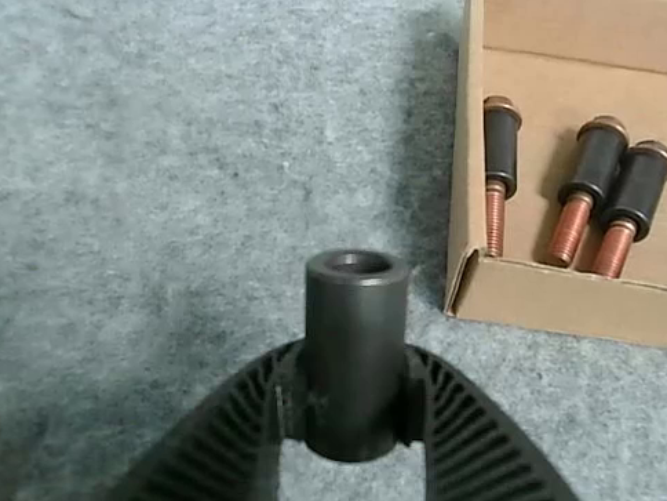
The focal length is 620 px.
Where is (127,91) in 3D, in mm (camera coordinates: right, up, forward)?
(-84, 65, 262)

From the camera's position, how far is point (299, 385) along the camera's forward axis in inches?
4.54

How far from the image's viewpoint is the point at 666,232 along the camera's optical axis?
23.1cm

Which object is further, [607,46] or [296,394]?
[607,46]

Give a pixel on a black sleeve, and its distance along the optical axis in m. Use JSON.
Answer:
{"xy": [356, 344], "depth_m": 0.111}

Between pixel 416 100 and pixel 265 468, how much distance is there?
0.204m

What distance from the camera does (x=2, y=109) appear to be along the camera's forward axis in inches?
9.93

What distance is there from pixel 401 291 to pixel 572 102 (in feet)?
0.656

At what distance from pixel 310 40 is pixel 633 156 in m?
0.152

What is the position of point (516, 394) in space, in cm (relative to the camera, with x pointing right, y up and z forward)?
(5.7, -4.5, 19.0)

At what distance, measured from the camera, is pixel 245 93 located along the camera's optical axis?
26.5 cm

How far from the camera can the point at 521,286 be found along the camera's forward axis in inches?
7.24

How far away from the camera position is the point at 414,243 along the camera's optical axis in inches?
8.73

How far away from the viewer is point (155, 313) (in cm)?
20.0

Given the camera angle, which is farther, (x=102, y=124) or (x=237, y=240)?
(x=102, y=124)

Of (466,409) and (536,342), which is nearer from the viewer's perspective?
(466,409)

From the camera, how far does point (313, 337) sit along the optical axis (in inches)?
4.53

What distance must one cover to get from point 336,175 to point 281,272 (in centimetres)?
4.9
